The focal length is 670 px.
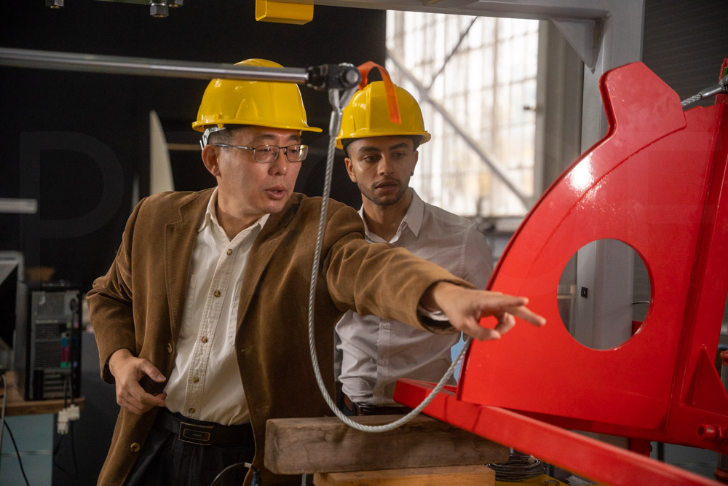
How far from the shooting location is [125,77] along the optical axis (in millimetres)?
1507

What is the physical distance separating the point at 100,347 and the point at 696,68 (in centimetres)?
165

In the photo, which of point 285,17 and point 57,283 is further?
point 57,283

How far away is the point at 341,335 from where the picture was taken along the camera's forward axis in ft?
5.19

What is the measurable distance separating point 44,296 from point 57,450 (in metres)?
0.61

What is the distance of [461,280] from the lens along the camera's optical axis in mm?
1104

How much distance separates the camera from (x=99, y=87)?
4.93 ft

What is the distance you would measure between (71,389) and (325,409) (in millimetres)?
1503

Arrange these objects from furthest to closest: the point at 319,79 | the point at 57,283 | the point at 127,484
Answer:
the point at 57,283 > the point at 127,484 > the point at 319,79

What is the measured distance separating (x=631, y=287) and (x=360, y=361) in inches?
30.4

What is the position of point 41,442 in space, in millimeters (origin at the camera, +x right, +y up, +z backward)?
(-1214, -750, -2520)

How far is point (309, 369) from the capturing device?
151 centimetres

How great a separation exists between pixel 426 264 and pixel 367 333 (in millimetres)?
435

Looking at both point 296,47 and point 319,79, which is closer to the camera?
point 319,79

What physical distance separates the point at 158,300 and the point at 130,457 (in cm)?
38

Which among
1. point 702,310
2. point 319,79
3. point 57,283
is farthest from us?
point 57,283

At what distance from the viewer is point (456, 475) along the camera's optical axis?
1.28m

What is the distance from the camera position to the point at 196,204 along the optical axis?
153cm

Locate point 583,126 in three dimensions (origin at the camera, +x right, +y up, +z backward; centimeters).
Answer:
(58, 31, -176)

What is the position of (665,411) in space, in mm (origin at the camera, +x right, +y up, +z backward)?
(608, -339, -1352)

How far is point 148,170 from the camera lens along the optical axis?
5.04 ft

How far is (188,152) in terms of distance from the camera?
1.50 metres

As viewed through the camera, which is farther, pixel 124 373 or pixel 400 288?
pixel 124 373
